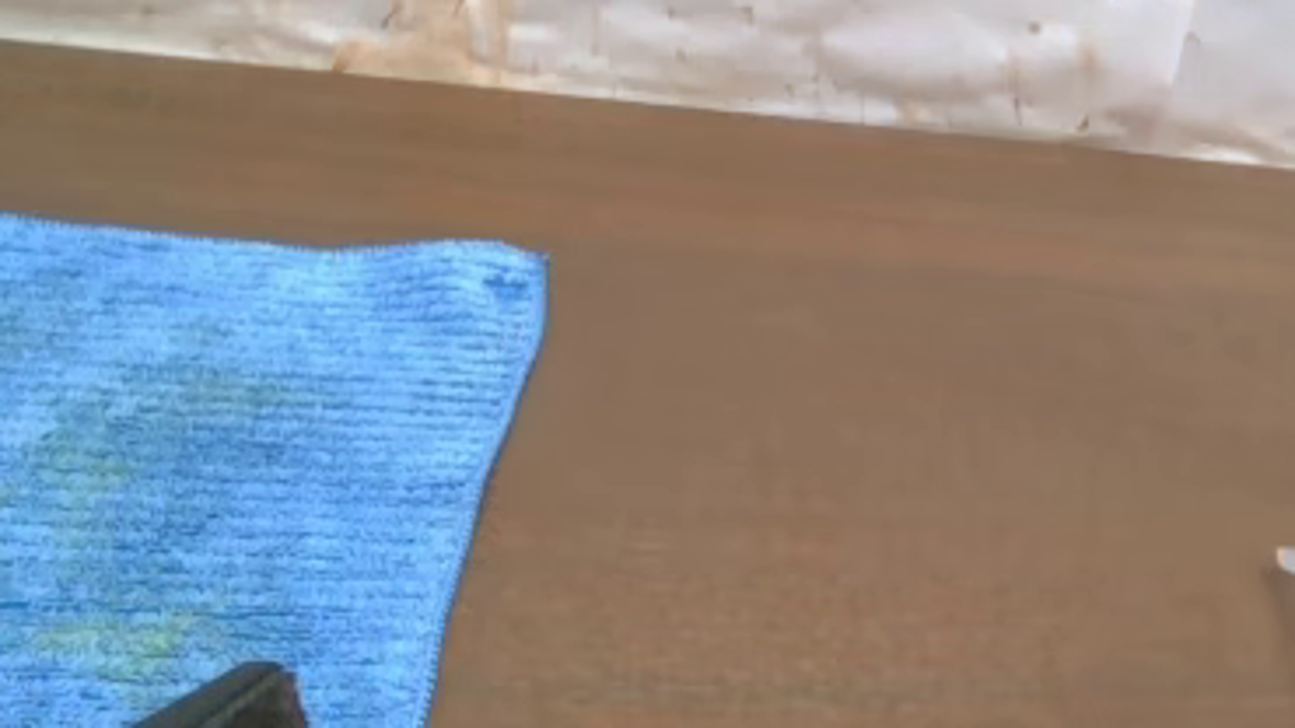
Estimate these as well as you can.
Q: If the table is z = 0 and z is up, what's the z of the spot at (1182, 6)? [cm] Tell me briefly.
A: The spot at (1182, 6) is 8.2 cm above the table.
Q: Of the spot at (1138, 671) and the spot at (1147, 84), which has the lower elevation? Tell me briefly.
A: The one that's lower is the spot at (1138, 671).
